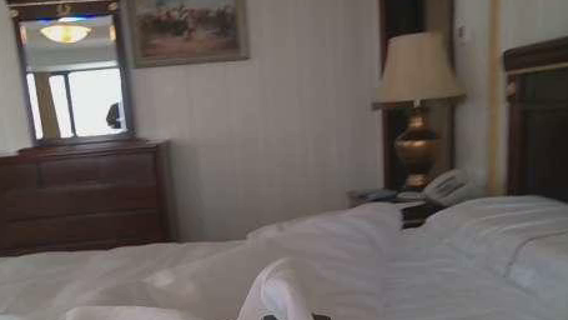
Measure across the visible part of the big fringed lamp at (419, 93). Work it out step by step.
True size ≈ 59.5 cm
Edge pixels: (403, 162), (434, 32)
Size in the image = √((434 − 403)² + (162 − 32)²) = 134 px
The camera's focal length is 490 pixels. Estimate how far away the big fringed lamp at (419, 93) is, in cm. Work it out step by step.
Distance = focal length × true size ÷ size in the image = 490 × 59.5 ÷ 134 = 217.6 cm
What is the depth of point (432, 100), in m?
2.146
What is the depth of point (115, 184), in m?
3.026
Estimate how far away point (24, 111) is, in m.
3.341
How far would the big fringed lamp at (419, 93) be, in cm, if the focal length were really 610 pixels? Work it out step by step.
Distance = focal length × true size ÷ size in the image = 610 × 59.5 ÷ 134 = 270.9 cm
